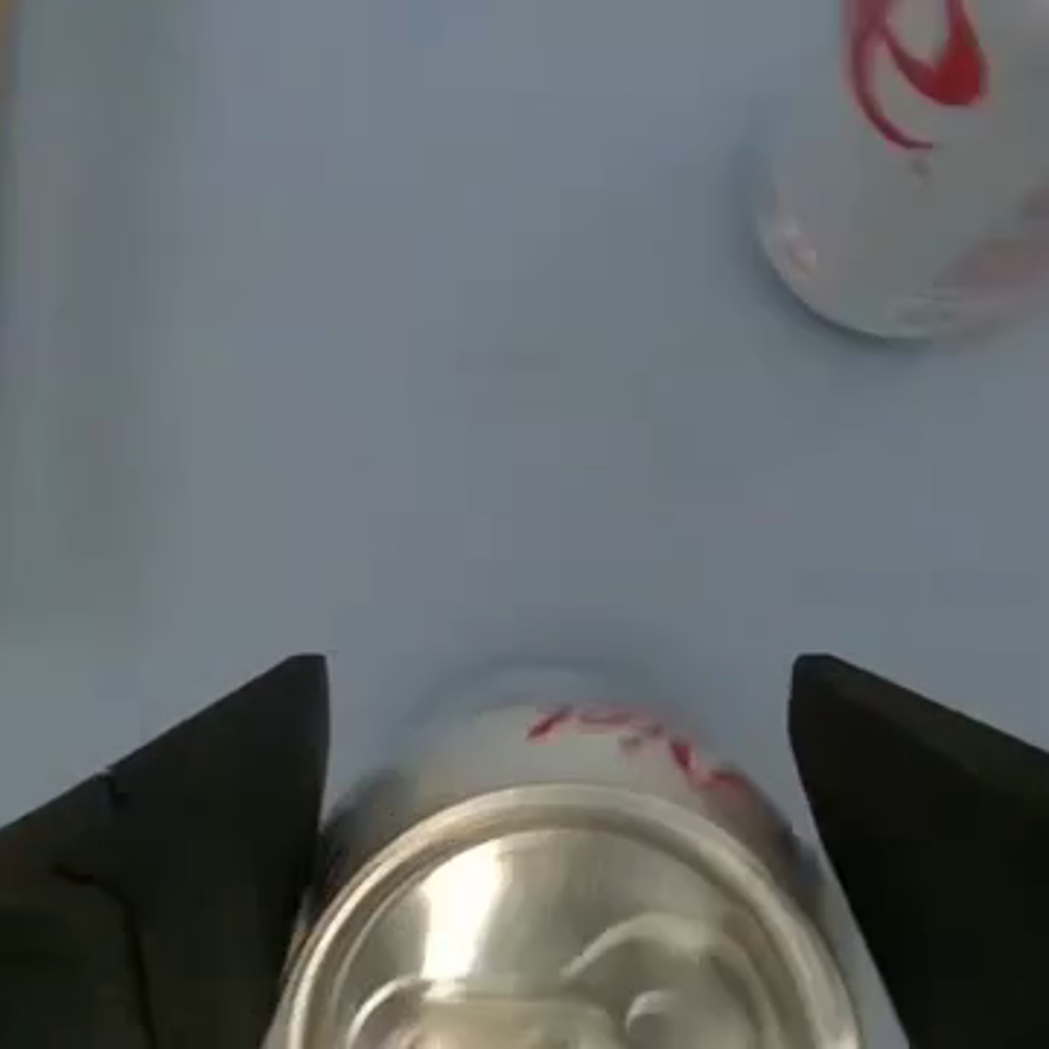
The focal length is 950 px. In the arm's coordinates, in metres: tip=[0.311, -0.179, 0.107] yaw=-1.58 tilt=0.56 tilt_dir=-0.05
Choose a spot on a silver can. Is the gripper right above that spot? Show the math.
Silver can: at (552, 919)
Going straight down, the gripper lands at: (514, 715)
Error right in the picture ≈ -0.004 m
Error up in the picture ≈ -0.021 m
Picture right, in the arm's axes = (cos(yaw), sin(yaw)) = (cos(-1.58), sin(-1.58)) = (-0.009, -1.000)
Picture up, in the arm's axes = (-sin(yaw), cos(yaw)) = (1.000, -0.009)
Move = error right × picture right + error up × picture up = -0.004 × (-0.009, -1.000) + (-0.021) × (1.000, -0.009) = (-0.021, 0.004) m
Goal = tip + move = (0.311, -0.179) + (-0.021, 0.004) = (0.290, -0.175) m
Distance to move = √((-0.021)² + 0.004²) = 0.021 m
Lined up (within 0.02 m)? 0.021 ≥ 0.02, so no
